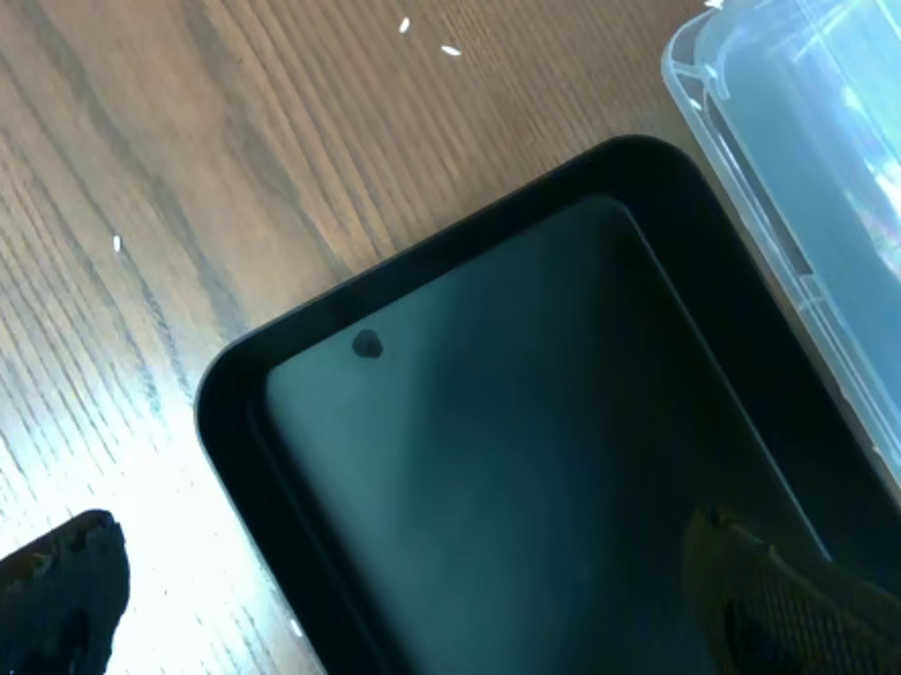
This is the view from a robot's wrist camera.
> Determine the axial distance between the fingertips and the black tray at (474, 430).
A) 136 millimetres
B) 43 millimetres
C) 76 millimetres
A)
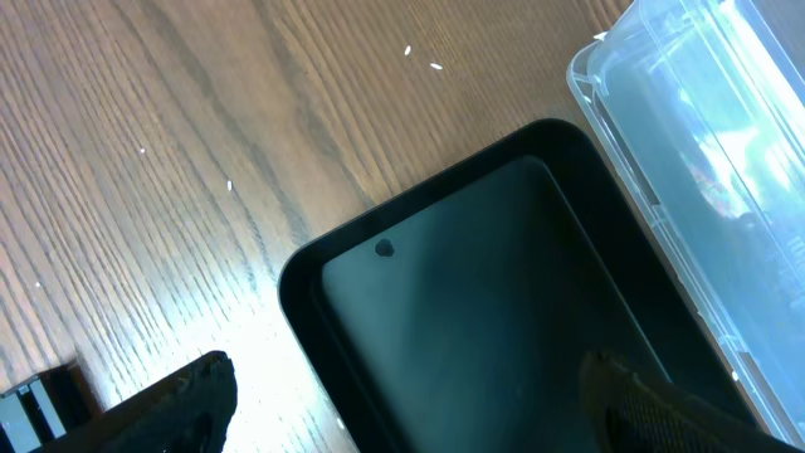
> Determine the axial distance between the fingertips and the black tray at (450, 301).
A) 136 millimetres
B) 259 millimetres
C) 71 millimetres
A)
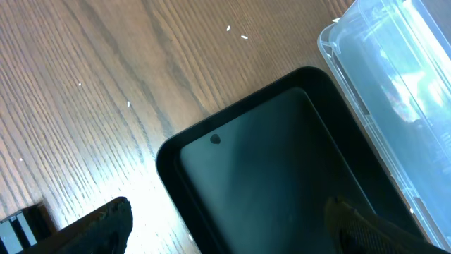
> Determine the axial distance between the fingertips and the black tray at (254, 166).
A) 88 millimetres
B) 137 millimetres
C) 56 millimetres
B)
